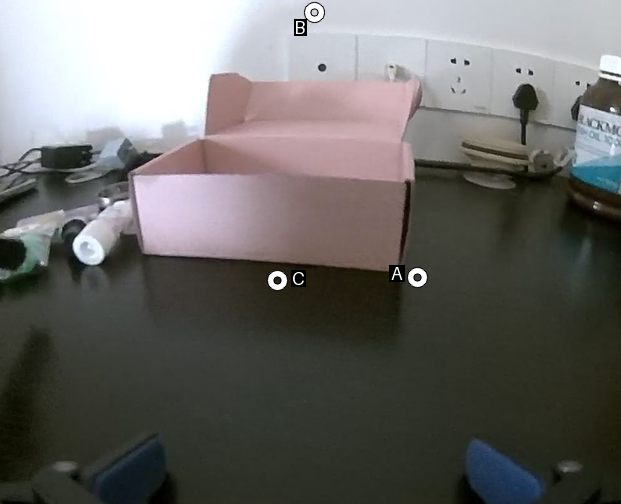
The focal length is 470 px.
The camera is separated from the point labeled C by 26.7 cm.
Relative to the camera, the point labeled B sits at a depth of 53.5 cm.
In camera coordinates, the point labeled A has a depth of 27.2 cm.
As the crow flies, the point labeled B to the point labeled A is 41.8 cm.
